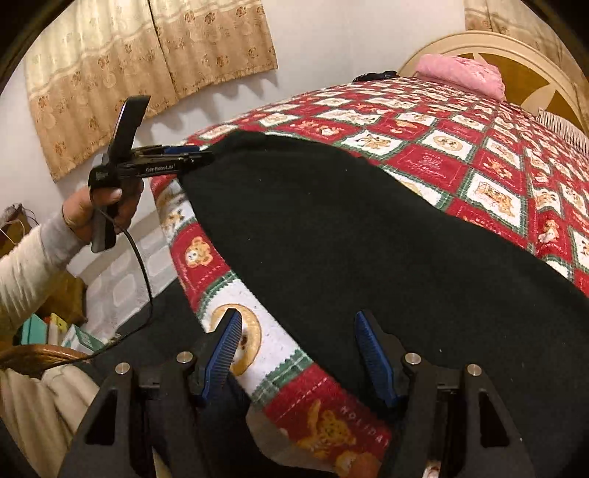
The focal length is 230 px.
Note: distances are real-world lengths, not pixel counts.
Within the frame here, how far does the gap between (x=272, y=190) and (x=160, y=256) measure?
3.923 ft

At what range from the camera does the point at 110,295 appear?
99.2cm

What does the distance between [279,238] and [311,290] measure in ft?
0.177

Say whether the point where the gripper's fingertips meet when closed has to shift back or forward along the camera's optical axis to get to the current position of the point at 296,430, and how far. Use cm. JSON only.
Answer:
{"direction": "back", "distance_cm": 3.4}

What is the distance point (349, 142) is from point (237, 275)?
0.814ft

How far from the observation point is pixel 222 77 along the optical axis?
3.232 feet

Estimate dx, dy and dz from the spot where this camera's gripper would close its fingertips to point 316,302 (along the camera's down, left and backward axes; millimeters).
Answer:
(-7, -11, -6)

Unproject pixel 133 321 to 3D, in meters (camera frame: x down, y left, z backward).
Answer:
(0.090, 0.215, -0.232)

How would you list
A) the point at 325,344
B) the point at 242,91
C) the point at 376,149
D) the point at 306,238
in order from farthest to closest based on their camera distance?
the point at 242,91 → the point at 376,149 → the point at 306,238 → the point at 325,344

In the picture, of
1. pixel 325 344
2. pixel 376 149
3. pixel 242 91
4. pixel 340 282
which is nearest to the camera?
pixel 325 344

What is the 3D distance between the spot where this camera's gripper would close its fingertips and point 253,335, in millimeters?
32

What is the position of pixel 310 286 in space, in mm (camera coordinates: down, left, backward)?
(21, -9, -143)

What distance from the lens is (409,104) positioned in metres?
0.429

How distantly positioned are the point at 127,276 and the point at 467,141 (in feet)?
5.146

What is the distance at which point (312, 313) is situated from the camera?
132 millimetres

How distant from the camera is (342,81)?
1586 mm

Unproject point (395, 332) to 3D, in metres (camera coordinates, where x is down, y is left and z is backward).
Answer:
(0.043, -0.054, -0.110)

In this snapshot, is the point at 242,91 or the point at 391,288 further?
the point at 242,91

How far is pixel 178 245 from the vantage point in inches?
8.29

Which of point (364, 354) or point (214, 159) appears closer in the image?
point (364, 354)

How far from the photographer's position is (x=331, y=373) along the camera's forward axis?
10.9 centimetres

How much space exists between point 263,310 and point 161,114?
4.491 feet

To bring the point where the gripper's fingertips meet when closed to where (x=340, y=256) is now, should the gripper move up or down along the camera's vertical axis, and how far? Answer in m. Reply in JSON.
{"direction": "up", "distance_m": 0.034}

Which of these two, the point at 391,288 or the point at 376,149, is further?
the point at 376,149

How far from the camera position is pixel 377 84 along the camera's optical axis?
2.361 ft

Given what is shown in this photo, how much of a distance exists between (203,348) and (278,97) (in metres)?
1.729

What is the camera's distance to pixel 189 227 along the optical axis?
22.3 centimetres
